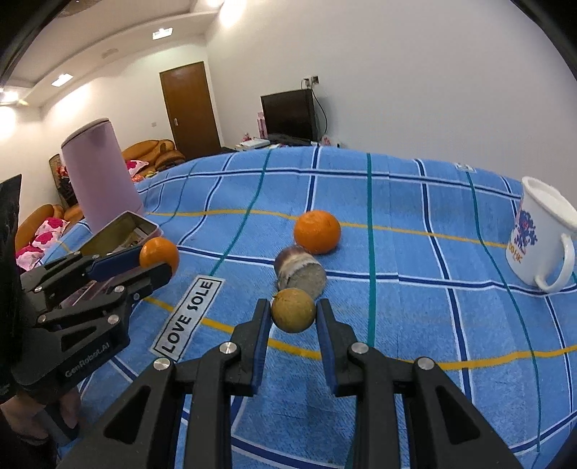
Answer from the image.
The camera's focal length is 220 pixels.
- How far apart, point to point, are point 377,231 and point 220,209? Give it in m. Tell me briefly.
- I'd say 0.213 m.
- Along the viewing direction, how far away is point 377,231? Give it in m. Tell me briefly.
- Point 377,231 sits about 0.236 m away.
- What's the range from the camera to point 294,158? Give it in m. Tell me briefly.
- I'd say 0.313 m.
